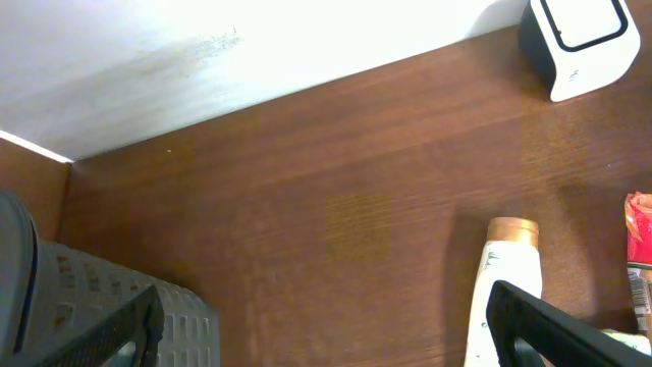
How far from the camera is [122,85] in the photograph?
0.47 m

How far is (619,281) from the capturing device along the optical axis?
337 mm

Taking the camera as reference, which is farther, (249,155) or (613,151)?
(249,155)

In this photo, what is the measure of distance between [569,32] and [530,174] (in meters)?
0.17

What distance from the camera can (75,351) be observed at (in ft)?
0.21

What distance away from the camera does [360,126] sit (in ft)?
1.59

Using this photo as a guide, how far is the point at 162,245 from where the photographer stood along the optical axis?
0.50 m

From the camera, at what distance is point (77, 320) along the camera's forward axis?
8.33 inches

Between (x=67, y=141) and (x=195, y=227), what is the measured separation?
11.57 inches

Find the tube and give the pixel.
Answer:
[508,276]

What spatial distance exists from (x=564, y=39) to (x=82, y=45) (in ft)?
1.90

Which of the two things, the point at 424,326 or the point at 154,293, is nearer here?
the point at 154,293

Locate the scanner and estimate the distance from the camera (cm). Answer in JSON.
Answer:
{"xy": [576, 46], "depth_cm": 37.2}

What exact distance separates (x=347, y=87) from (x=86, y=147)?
18.72 inches

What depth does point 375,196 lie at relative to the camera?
0.44 meters

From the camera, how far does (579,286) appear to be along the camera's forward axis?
344 mm

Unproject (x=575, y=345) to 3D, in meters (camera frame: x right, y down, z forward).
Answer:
(0.049, 0.032, 0.065)

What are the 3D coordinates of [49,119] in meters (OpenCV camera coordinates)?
(-0.435, -0.102, 0.512)

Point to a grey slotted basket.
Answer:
(112, 300)

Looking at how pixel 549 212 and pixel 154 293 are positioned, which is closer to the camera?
pixel 154 293
